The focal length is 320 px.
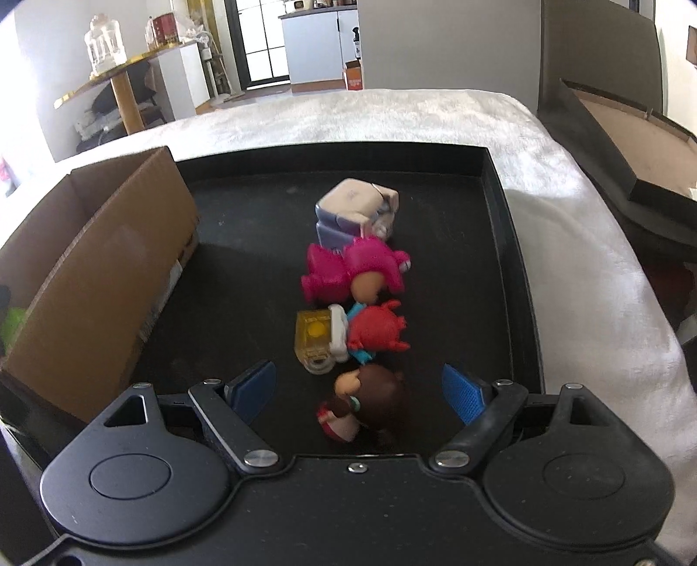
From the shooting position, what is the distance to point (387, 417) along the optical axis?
0.127 meters

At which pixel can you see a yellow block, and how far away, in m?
(315, 338), 0.158 m

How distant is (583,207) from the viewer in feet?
0.768

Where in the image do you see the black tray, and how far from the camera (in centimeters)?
[244, 270], 21.9 centimeters

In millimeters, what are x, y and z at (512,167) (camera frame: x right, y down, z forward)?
(162, -125, 298)

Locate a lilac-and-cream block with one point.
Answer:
(355, 209)

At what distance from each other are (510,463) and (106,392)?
7.39 inches

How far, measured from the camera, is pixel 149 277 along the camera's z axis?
176 mm

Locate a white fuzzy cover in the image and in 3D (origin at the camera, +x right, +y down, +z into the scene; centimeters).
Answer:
[566,209], at (18.1, -6.7, 23.5)

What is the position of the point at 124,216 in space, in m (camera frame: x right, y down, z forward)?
(-0.137, -0.041, 0.152)

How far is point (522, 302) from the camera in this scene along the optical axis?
0.154 metres

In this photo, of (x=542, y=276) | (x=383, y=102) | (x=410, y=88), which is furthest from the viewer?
(x=410, y=88)

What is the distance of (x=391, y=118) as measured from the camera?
1.406ft

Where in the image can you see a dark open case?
(632, 144)

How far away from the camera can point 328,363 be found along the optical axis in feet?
0.503

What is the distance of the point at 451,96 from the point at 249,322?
510 millimetres

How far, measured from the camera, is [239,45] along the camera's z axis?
227.2 centimetres

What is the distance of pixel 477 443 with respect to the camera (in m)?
0.061

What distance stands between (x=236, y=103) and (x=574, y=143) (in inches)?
106.46

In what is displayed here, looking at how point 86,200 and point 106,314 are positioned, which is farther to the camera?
point 86,200

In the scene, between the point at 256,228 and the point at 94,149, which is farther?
the point at 94,149

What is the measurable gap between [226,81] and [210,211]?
10.080 feet

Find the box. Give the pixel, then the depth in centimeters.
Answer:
(100, 279), 13.6 centimeters
